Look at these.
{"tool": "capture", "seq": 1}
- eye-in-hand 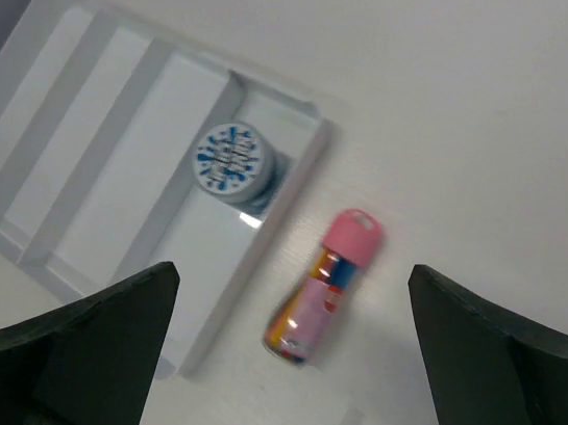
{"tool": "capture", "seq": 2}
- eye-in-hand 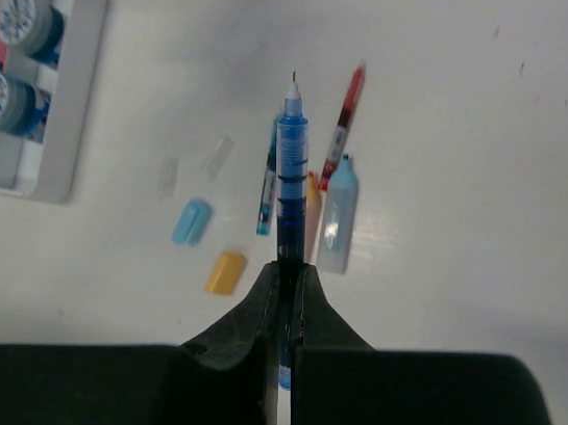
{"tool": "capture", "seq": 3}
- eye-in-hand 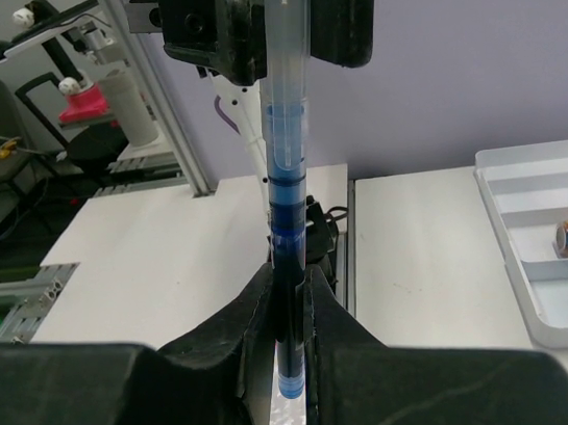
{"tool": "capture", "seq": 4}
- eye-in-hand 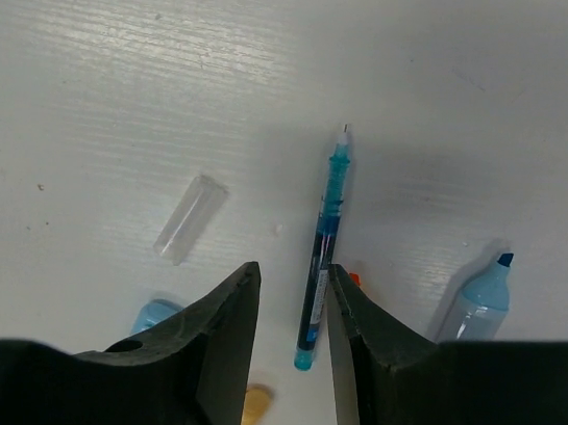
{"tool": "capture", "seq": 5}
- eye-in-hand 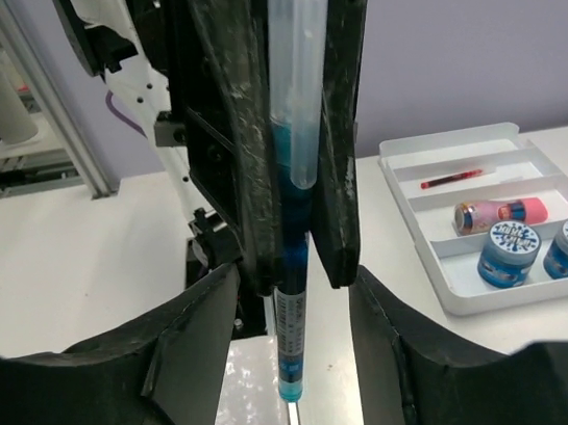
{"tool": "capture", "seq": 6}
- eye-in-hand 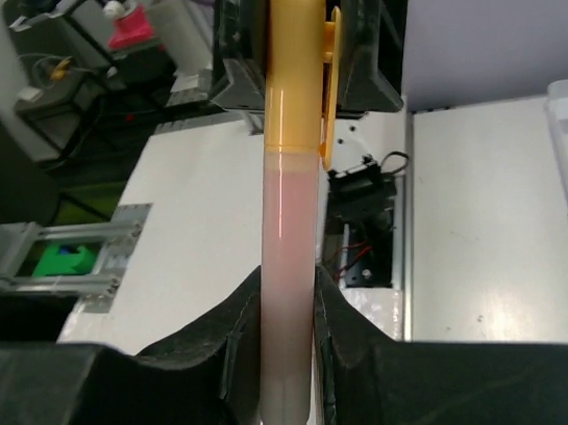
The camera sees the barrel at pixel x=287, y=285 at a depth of 11.0 cm.
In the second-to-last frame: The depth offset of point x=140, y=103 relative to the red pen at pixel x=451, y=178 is -22.9 cm.
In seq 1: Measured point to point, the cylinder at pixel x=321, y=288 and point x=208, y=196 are 15.2 cm apart.
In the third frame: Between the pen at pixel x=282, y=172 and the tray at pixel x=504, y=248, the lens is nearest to the pen.
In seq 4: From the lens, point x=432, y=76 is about 16.0 cm away.
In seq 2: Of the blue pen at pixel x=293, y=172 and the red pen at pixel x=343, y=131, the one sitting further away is the red pen.
